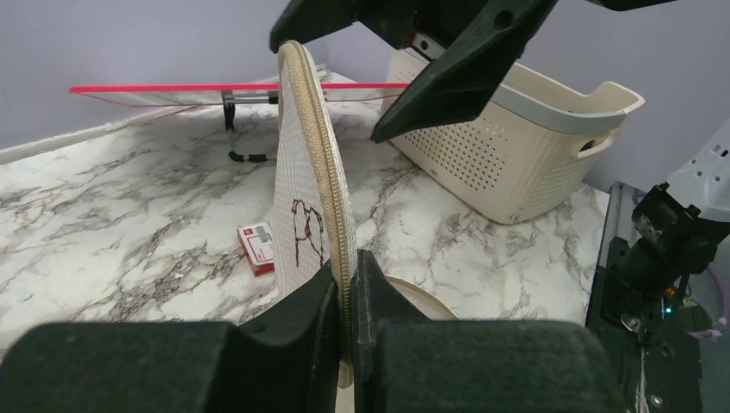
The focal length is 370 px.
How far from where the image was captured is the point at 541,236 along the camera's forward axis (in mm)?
577

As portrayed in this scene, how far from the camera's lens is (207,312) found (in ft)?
1.22

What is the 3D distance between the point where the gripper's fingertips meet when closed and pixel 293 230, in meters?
0.03

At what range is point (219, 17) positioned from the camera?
0.68 metres

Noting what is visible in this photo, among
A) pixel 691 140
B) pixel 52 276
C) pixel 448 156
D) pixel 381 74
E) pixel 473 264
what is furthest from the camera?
pixel 381 74

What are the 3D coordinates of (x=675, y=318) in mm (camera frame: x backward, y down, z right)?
(-485, 141, 403)

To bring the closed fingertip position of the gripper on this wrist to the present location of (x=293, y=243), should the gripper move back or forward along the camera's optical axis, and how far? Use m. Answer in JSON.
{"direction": "forward", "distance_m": 0.024}

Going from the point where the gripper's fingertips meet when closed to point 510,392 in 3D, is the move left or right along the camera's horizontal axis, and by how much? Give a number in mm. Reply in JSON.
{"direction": "right", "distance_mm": 19}

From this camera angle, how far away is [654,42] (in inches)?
24.72

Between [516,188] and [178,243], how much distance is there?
17.52 inches

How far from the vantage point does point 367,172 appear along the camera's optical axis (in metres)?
0.62

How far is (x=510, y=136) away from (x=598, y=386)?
1.672 ft

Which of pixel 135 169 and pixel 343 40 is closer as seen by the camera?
pixel 135 169

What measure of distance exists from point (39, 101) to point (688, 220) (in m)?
0.84

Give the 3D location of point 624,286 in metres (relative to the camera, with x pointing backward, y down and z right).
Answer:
(-0.506, 0.103, 0.351)

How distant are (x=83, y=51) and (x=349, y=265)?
0.63m

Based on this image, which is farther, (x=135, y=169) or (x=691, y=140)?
(x=691, y=140)

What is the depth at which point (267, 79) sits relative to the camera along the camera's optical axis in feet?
2.79

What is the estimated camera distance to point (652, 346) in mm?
441

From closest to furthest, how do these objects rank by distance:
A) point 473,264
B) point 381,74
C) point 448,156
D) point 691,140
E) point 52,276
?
point 52,276
point 473,264
point 448,156
point 691,140
point 381,74

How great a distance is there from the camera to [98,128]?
574 mm

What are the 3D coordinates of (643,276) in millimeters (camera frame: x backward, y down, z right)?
(-486, 86, 362)

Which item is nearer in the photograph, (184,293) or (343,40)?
(184,293)

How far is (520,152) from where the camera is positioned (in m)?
0.49

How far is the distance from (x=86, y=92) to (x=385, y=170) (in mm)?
413

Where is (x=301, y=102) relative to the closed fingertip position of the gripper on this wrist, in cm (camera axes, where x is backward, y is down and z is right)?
(3.3, -5.2, -1.4)

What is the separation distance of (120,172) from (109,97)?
12.8 centimetres
